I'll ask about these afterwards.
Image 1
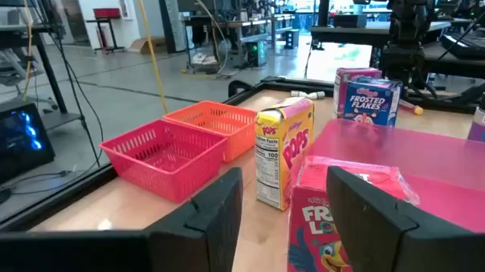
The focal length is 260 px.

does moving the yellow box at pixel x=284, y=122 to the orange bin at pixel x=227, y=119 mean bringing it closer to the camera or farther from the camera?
farther
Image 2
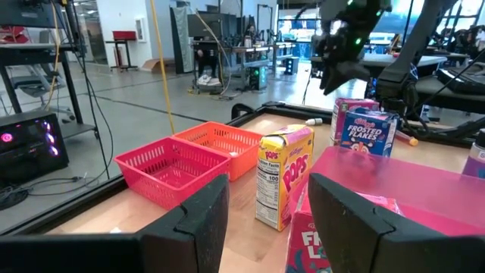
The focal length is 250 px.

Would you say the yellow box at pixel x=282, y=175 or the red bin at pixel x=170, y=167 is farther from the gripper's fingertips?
red bin
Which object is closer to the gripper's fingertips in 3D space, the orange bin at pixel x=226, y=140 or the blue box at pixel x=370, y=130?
blue box
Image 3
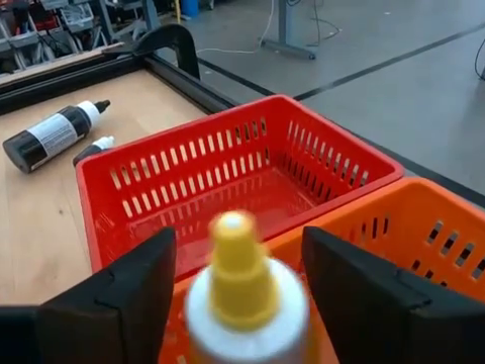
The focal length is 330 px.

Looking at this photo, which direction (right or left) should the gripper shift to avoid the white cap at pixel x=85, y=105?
right
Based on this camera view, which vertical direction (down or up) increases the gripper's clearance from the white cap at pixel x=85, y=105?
down
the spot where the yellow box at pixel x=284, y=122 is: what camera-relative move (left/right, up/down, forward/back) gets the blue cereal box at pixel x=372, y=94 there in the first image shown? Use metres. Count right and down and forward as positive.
[-0.143, 0.046, -0.115]
